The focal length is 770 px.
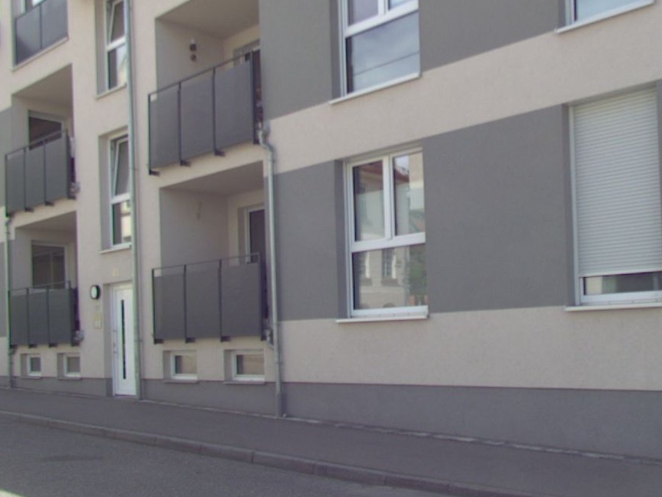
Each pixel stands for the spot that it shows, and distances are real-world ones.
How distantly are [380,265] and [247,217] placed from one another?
487cm

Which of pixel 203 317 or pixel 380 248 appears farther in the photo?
pixel 203 317

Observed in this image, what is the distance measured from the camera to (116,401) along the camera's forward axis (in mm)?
14138

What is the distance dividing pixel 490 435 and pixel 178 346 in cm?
615

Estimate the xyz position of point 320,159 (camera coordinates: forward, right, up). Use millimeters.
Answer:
(10729, -141, 1176)

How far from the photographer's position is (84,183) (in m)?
15.3

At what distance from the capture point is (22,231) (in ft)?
57.8

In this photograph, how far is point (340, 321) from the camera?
10146 mm

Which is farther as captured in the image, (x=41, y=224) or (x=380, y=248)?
(x=41, y=224)

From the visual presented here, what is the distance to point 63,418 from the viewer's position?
12607mm

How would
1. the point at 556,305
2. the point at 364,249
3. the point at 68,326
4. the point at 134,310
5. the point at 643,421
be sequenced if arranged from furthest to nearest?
1. the point at 68,326
2. the point at 134,310
3. the point at 364,249
4. the point at 556,305
5. the point at 643,421

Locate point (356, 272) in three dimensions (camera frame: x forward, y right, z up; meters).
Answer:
(10.57, 0.35, -0.33)

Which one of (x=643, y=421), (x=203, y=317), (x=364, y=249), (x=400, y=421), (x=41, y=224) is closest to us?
(x=643, y=421)

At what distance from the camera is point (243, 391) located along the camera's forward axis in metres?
11.7

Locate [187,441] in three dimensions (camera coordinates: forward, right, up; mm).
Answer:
(9879, -1861, -2433)

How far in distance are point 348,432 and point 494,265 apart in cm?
287

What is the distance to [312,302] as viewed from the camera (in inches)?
422

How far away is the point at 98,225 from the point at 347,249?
6.41 m

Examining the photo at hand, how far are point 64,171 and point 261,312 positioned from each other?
6680 mm

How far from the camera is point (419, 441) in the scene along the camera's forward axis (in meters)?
8.97

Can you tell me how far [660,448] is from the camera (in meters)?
7.20

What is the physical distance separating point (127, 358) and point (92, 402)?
1.01m

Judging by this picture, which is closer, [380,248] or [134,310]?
[380,248]
